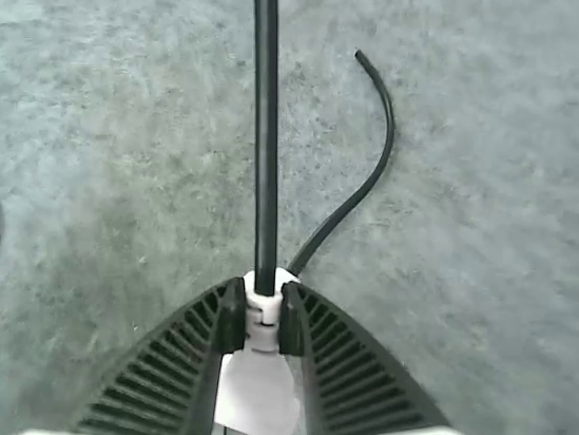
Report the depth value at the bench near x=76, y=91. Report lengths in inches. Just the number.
9.3

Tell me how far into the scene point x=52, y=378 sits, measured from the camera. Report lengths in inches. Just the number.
7.7

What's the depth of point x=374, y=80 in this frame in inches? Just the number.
8.9

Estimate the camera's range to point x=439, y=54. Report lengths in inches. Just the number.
9.2

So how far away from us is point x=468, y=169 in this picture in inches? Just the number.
8.4

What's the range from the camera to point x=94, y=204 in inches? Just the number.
8.6

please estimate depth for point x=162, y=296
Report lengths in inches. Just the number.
8.0

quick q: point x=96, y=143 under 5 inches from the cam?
no

